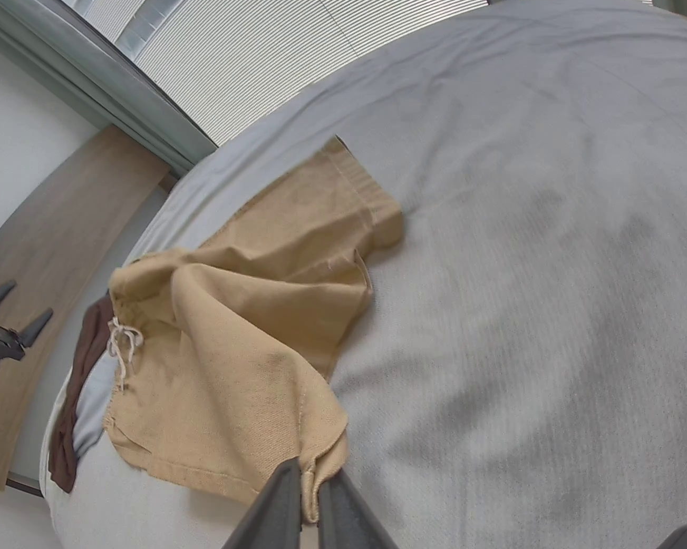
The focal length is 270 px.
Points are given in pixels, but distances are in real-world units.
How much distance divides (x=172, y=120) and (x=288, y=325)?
1334mm

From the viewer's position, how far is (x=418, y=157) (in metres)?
0.253

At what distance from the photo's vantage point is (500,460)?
92mm

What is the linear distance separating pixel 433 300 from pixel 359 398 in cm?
7.1

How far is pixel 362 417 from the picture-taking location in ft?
0.446

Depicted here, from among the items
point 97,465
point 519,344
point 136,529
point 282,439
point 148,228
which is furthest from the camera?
point 148,228

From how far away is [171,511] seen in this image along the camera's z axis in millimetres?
145

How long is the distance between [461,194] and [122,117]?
1464mm

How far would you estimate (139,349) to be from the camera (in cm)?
31.1

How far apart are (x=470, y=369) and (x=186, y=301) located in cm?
16.8

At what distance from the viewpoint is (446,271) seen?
16.5 centimetres

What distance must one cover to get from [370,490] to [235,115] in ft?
4.612

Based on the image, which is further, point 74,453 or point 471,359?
point 74,453

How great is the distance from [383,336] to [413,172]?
15.8 cm

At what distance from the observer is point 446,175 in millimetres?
217

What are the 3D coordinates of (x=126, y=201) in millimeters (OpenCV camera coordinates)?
(-916, -351, 954)

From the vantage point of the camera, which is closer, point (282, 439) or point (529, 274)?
point (282, 439)

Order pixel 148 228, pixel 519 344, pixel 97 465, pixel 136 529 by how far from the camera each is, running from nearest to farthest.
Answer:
pixel 519 344 → pixel 136 529 → pixel 97 465 → pixel 148 228

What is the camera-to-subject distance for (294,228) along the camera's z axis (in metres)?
0.283

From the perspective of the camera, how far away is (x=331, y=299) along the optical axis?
0.546 ft

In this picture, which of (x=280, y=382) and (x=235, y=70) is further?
(x=235, y=70)

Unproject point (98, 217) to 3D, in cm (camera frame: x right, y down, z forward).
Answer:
(-95.3, -26.6, 83.1)

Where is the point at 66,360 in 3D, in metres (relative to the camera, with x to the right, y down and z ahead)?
(-0.903, 0.248, 0.589)
